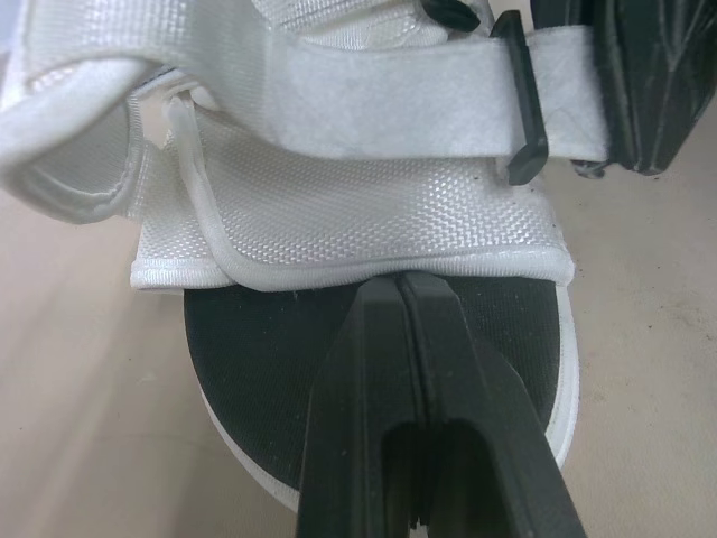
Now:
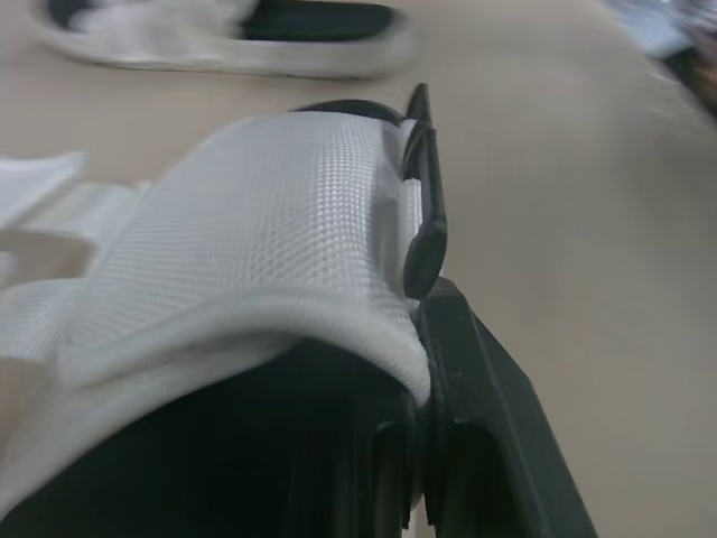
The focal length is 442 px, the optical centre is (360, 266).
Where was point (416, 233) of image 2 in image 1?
moved
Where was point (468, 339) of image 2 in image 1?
on the gripper
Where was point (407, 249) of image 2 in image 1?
moved
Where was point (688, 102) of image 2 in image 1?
out of view
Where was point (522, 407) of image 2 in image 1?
on the gripper
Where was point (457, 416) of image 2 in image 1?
on the gripper
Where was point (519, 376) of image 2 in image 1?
on the gripper
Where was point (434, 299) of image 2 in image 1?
on the gripper
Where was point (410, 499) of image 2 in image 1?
on the gripper
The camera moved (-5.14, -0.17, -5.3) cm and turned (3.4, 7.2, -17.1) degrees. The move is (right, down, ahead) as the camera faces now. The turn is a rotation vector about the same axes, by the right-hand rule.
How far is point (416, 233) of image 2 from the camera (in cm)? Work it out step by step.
In image 1: it moved, so can't triangulate
Estimated depth ≈ 6.5 cm
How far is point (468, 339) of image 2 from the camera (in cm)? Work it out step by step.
In image 1: it moves with the camera, so can't triangulate
Estimated depth ≈ 6.4 cm
